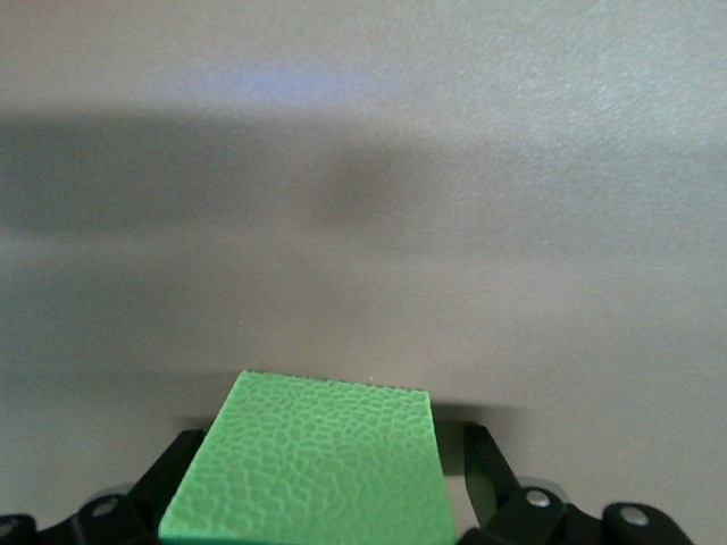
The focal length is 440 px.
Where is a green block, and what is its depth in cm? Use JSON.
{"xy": [303, 460], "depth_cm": 11.3}
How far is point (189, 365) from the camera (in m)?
0.14
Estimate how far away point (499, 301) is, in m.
0.13
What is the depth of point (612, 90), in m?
0.11
